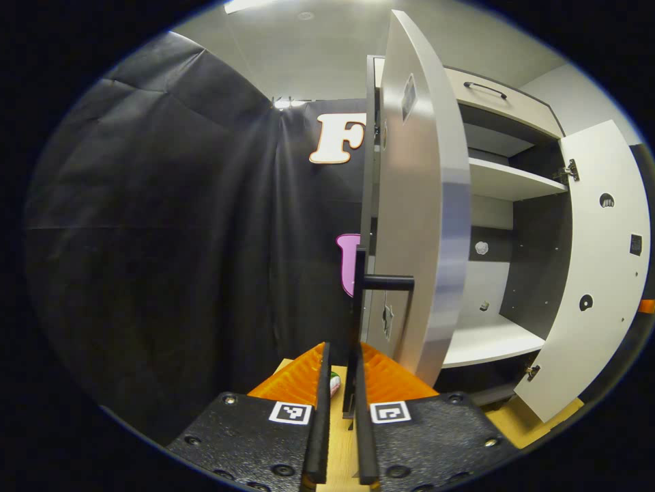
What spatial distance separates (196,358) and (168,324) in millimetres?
160

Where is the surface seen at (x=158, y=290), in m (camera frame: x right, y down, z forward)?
(-0.400, 0.115, 0.391)

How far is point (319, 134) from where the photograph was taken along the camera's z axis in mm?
919

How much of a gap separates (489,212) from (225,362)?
1032 millimetres

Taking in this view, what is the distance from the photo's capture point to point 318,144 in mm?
898

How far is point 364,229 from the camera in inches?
12.40

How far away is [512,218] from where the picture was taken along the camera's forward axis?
520 mm

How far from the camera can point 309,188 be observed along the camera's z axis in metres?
0.912

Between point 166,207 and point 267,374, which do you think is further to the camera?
point 267,374

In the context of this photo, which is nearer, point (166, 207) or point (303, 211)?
point (166, 207)

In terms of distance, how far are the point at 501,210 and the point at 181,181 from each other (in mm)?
940

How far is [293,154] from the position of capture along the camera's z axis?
3.064ft

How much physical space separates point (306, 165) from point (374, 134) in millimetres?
657

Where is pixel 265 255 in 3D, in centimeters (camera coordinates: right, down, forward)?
(-26.1, 4.3, 89.3)

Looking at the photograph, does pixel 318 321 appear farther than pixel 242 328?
Yes

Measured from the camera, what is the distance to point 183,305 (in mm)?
465

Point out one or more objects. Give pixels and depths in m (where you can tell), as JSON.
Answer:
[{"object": "bare shelf", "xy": [500, 180], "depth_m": 0.359}, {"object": "bottom board", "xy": [486, 342], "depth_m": 0.385}, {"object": "drawer", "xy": [500, 95]}]

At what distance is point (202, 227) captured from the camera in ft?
1.820
